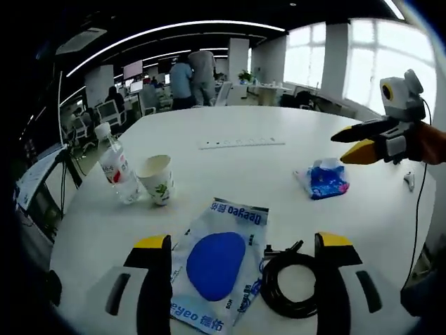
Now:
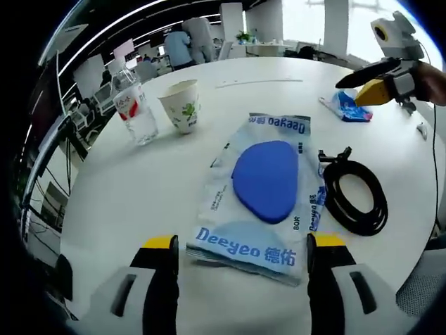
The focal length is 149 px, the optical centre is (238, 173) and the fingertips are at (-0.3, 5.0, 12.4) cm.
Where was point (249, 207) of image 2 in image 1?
[195, 287]
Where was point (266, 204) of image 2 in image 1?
[207, 287]
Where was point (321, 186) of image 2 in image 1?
[259, 278]
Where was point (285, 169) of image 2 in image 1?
[230, 262]
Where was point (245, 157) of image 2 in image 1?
[200, 246]
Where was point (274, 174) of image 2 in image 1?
[219, 265]
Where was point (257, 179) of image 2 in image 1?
[205, 268]
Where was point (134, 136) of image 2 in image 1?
[119, 193]
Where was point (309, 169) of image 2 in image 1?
[253, 262]
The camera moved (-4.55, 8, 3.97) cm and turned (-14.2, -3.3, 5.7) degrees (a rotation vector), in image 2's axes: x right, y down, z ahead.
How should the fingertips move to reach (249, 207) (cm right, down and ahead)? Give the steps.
Same point in image 1: (195, 287)
Lens distortion: too large to triangulate
Estimated depth ≈ 14.6 cm
Right of the camera = (x - centre x) * depth / focal length = (249 - 238) * 14.6 / 149 = 1.1 cm
Down from the camera = (y - centre y) * depth / focal length = (207 - 173) * 14.6 / 149 = 3.3 cm
From the fingertips = (right, down, depth) - fingertips = (1.1, 3.3, 14.6) - (-0.3, 5.0, 12.4) = (1.4, -1.7, 2.2) cm
If I closed now, would that point be between the fingertips? no
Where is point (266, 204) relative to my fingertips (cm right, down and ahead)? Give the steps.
Same point in image 1: (207, 287)
Lens distortion: too large to triangulate
Estimated depth ≈ 14.4 cm
Right of the camera = (x - centre x) * depth / focal length = (266 - 238) * 14.4 / 149 = 2.7 cm
Down from the camera = (y - centre y) * depth / focal length = (204 - 173) * 14.4 / 149 = 3.0 cm
From the fingertips = (right, down, depth) - fingertips = (2.7, 3.0, 14.4) - (-0.3, 5.0, 12.4) = (3.0, -2.0, 2.0) cm
If I closed now, would that point be between the fingertips? no
